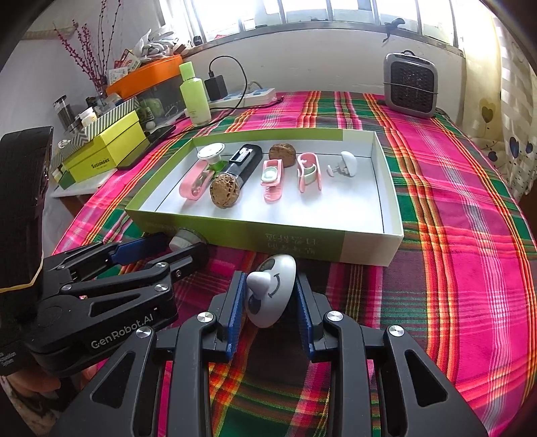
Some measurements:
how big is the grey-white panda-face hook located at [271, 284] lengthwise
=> 41 millimetres
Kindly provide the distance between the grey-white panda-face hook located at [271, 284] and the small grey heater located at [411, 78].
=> 443 millimetres
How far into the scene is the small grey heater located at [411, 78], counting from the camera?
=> 246 millimetres
